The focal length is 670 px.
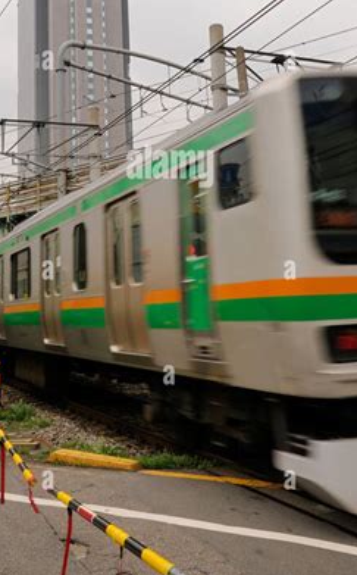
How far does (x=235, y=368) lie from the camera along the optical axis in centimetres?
559

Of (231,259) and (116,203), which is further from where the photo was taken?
(116,203)

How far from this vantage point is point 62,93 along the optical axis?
42.4m

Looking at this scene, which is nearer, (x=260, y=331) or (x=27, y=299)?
(x=260, y=331)

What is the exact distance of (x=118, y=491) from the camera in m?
6.27

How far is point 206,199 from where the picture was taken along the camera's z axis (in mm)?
5913

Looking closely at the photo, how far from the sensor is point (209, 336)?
6.02m

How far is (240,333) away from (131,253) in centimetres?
281

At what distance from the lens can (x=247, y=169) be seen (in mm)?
5244

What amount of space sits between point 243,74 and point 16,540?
969 centimetres

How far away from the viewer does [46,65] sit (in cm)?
1684

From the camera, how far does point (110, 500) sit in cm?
599

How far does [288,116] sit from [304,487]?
2593 mm

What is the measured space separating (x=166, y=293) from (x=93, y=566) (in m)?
2.92

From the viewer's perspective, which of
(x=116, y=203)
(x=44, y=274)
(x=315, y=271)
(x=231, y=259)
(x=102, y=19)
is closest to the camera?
(x=315, y=271)

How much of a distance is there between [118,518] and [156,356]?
2.13m

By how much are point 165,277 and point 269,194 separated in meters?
2.24

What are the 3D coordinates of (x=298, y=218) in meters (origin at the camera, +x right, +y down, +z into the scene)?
(0.84, -0.49, 4.67)

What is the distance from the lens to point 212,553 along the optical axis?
15.6ft

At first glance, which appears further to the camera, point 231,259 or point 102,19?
point 102,19

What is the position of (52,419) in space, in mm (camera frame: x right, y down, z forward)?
(-1985, 2046, 10850)

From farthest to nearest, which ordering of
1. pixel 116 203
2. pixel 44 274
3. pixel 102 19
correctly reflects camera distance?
pixel 102 19 → pixel 44 274 → pixel 116 203

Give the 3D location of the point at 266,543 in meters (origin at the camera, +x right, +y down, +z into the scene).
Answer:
(0.61, 1.75, 4.92)
